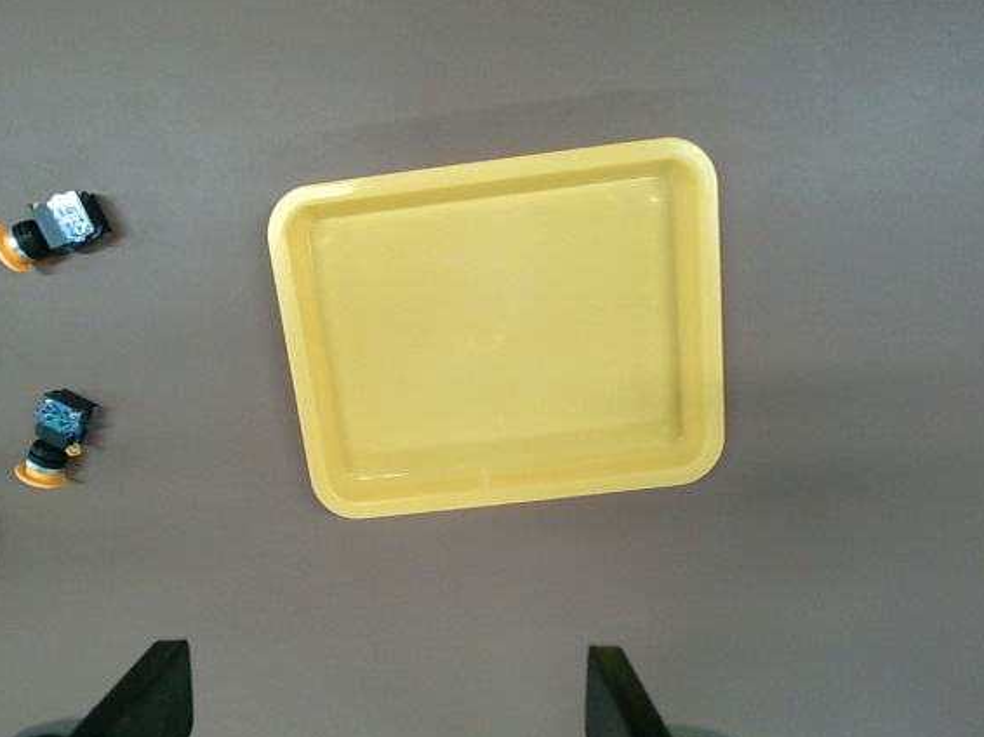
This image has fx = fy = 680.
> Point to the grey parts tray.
not in frame
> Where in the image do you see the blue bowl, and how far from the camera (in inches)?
no blue bowl in this image
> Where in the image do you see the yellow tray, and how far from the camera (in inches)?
<508, 325>, 21.3 inches
